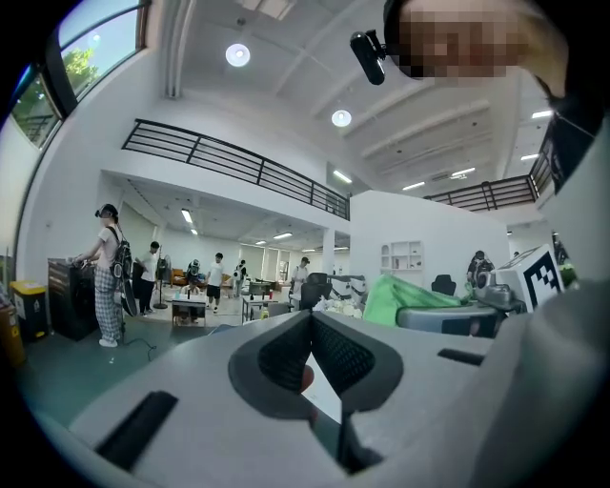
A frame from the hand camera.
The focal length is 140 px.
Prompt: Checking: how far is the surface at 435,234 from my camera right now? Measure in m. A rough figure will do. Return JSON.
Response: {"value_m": 2.5}

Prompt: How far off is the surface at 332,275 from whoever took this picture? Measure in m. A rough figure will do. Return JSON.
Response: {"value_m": 3.0}

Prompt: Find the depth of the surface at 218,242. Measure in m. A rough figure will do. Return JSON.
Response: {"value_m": 5.9}

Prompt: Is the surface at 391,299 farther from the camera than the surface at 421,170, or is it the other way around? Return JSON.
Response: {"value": "surface at 421,170"}

